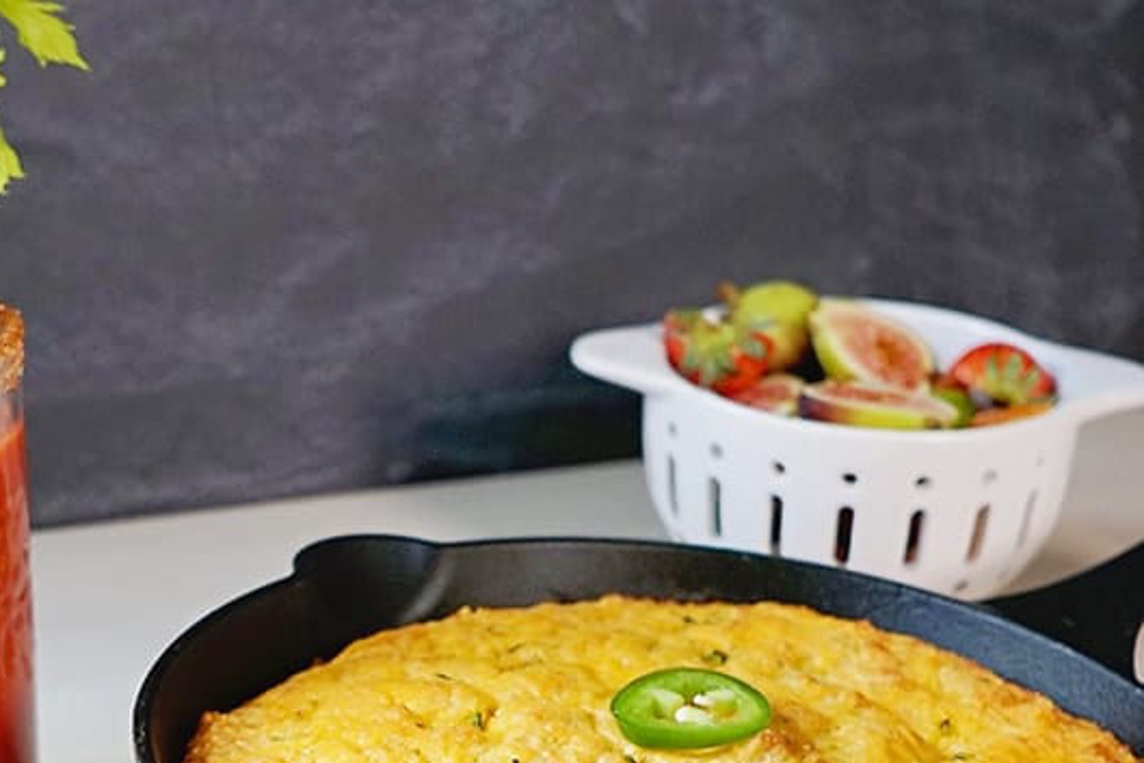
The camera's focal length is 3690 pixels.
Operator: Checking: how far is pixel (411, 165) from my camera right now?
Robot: 1.30 metres
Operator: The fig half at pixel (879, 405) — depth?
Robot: 1.19 metres
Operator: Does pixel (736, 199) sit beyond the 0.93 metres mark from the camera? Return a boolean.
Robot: True
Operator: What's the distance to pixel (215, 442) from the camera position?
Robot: 1.31 metres
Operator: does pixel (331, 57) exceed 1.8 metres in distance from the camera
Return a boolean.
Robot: False
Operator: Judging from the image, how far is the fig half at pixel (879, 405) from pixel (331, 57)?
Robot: 0.23 metres
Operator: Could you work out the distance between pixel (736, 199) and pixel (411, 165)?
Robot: 0.13 metres
